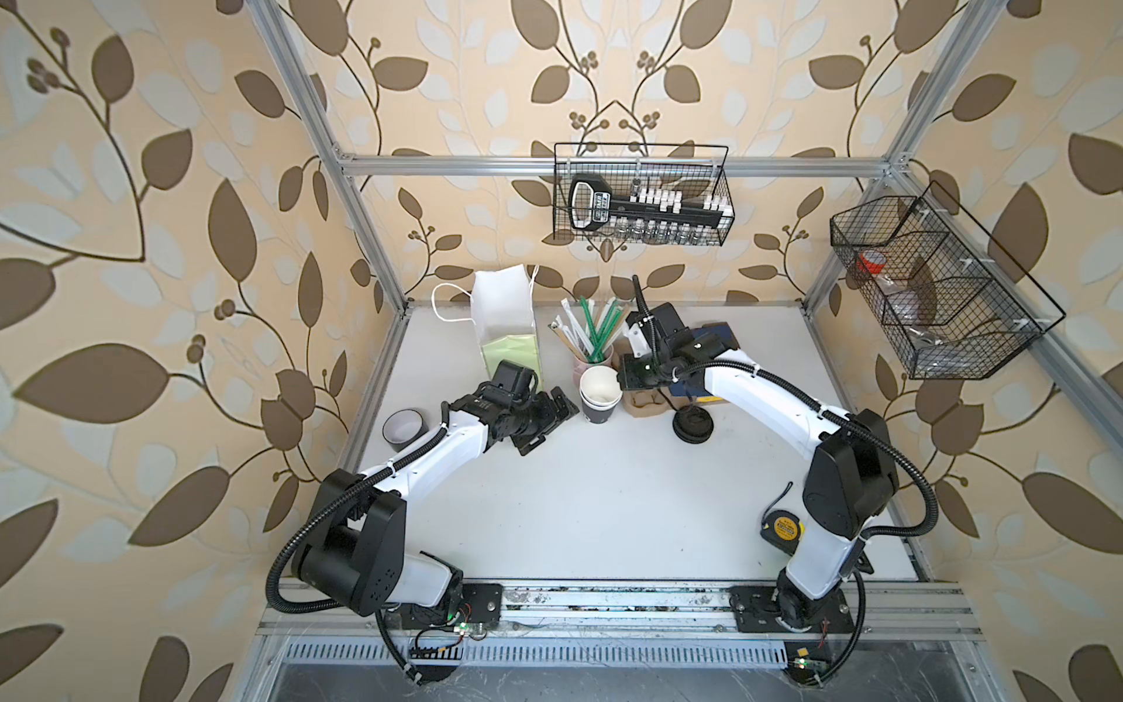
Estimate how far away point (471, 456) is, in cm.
58.9
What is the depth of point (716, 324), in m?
1.126
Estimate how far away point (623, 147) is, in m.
0.918
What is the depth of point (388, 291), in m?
1.199
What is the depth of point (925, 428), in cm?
86.2
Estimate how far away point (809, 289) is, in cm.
121.2
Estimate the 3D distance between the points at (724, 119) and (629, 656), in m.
1.011
